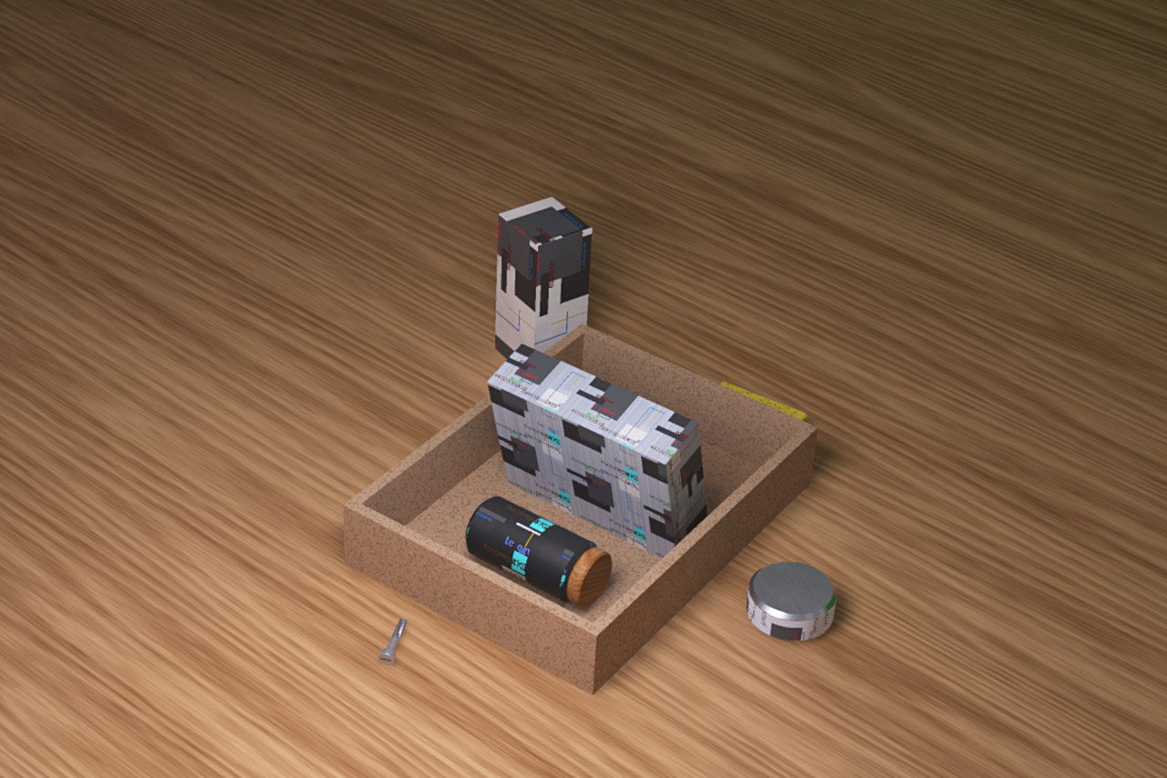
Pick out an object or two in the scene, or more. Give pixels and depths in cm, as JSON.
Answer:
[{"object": "bolt", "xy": [388, 651], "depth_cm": 196.8}, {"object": "can", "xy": [790, 601], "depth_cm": 202.0}]

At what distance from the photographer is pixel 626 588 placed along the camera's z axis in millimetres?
2074

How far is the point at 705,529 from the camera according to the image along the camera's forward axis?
203.9cm

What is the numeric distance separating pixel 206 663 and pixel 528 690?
0.30 metres

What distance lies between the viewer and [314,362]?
236.0cm

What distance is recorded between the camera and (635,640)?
6.534 ft

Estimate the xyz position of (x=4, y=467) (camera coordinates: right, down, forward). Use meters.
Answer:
(-0.600, 0.082, 2.185)

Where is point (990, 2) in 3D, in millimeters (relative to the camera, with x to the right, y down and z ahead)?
(616, -585, 3190)

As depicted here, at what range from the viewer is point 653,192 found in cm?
269.2

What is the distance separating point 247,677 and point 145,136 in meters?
1.03

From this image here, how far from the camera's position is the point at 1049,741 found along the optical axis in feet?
6.35

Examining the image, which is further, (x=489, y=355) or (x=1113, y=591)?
(x=489, y=355)

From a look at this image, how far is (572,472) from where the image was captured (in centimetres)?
210.1

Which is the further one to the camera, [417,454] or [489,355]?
[489,355]

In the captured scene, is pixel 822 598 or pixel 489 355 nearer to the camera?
pixel 822 598

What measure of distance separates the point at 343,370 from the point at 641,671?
0.57 meters

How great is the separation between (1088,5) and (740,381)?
116.8 centimetres

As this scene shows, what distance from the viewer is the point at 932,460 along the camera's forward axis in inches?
89.25
